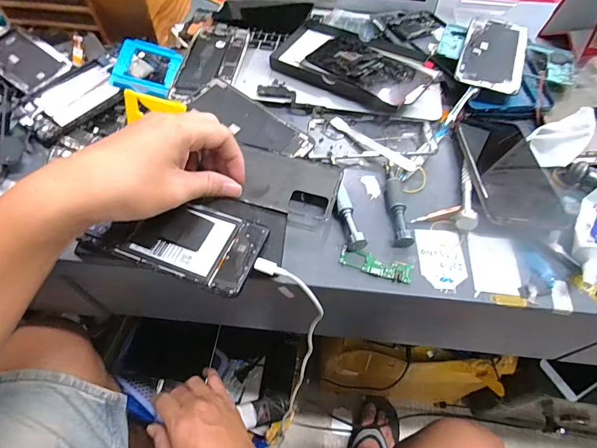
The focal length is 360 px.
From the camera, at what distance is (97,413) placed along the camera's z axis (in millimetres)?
476

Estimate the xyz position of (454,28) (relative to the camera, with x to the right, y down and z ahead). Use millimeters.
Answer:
(214, -267, 488)

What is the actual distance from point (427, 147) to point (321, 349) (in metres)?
0.52

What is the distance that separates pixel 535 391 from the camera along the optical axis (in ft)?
2.22

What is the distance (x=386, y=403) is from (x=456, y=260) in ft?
2.37

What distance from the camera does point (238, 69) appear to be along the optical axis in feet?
1.51

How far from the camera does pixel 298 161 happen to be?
369 millimetres

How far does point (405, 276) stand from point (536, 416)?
710 millimetres

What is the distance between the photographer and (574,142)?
0.38m

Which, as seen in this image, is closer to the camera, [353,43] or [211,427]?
[211,427]

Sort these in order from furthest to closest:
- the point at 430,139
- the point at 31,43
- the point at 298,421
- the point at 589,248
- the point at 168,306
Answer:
the point at 298,421 > the point at 168,306 > the point at 31,43 > the point at 430,139 > the point at 589,248

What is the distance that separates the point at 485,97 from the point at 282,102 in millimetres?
245

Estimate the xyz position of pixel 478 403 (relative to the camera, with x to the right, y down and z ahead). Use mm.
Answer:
(416, 415, 824)

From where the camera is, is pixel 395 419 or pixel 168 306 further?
pixel 395 419

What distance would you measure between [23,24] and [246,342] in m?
0.65

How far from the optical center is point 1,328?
0.874 ft

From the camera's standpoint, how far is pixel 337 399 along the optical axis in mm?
914

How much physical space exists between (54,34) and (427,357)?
0.82 meters

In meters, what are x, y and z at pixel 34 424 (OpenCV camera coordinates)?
(-0.309, 0.236, 0.419)

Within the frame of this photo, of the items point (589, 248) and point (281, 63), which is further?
point (281, 63)

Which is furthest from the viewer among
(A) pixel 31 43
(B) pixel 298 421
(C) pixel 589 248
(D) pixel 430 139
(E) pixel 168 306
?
(B) pixel 298 421

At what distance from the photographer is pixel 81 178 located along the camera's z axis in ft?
0.81

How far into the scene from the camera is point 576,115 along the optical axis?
404mm
